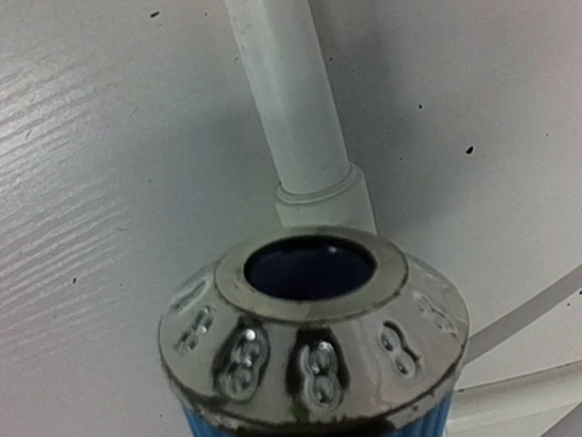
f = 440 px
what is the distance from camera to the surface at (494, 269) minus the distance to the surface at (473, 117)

1.9 inches

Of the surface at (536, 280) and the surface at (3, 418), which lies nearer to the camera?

The surface at (3, 418)

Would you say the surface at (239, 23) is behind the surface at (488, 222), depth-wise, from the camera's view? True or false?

False

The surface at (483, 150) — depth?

7.9 inches

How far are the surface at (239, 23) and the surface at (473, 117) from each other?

4.8 inches

